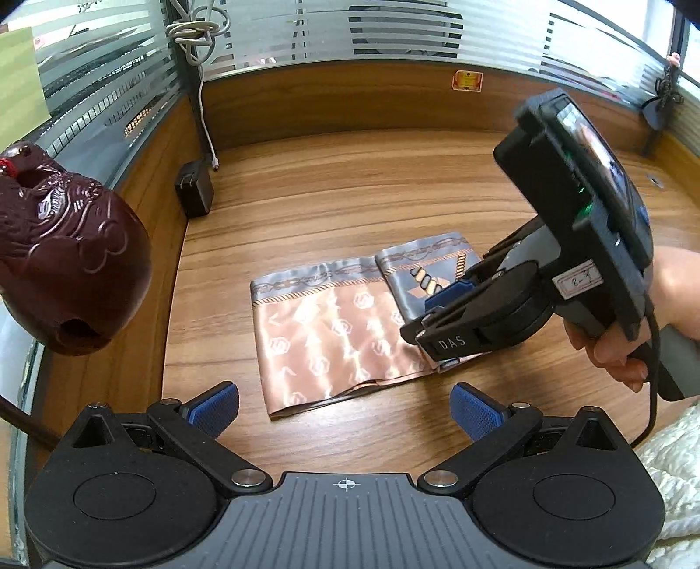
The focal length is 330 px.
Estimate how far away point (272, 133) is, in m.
0.49
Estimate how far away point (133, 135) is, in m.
0.22
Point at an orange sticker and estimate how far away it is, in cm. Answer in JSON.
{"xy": [465, 79], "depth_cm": 47.1}
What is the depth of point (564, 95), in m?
0.11
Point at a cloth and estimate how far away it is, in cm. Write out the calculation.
Pixel: (327, 323)
Opposite edges: (257, 350), (398, 311)
Size in pixels = sqrt((398 - 257)^2 + (350 - 311)^2) = 146 px
True size ≈ 11.8 cm
Distance = focal length * true size / size in pixels = 330 * 11.8 / 146 = 26.7 cm
